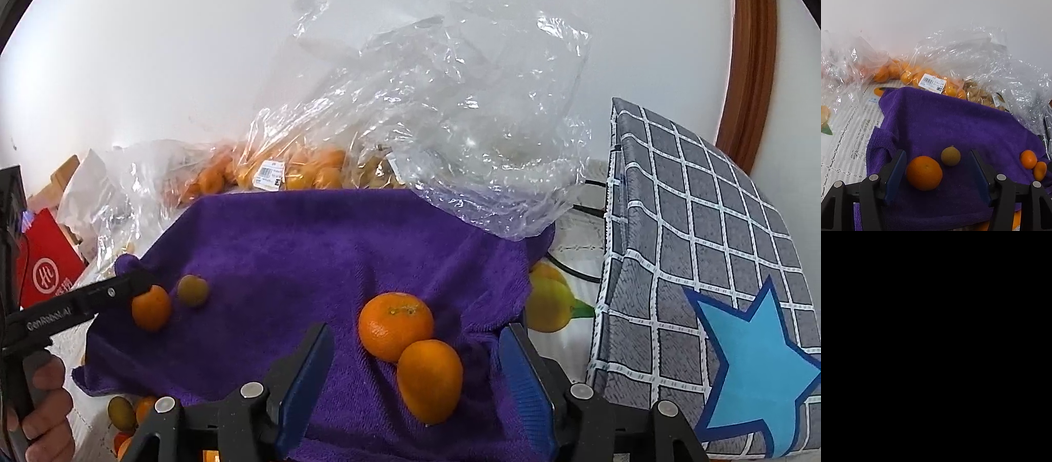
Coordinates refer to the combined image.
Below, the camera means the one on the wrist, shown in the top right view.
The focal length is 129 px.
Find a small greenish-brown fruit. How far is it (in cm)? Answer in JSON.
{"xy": [950, 156], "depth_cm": 15.9}
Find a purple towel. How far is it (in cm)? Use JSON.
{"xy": [952, 120], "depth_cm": 24.6}
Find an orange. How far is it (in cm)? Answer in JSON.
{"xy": [924, 172], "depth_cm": 12.5}
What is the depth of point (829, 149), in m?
0.127
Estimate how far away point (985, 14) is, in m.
0.256
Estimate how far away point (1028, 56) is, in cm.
34.1
